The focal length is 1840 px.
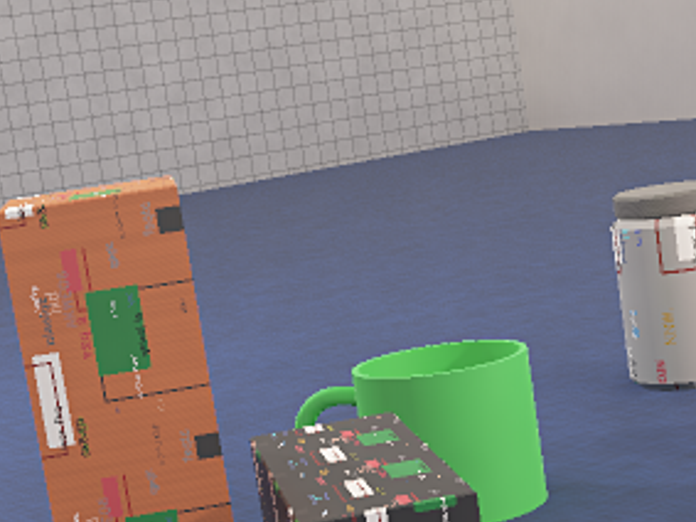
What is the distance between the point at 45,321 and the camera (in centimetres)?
66.4

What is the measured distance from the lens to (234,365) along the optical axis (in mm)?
1527

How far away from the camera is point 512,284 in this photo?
69.57 inches

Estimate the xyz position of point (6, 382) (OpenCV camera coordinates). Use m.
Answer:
(-0.299, 0.107, 1.625)

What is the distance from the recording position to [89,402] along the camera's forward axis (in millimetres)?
669

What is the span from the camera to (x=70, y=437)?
0.669 meters

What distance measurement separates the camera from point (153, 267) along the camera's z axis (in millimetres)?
667

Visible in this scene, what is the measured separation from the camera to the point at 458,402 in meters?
0.892

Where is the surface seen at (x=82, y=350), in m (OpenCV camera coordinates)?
(-0.095, 0.032, 0.667)

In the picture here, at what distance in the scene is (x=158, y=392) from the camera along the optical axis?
67.1cm

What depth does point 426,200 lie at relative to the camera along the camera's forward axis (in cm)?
288.8
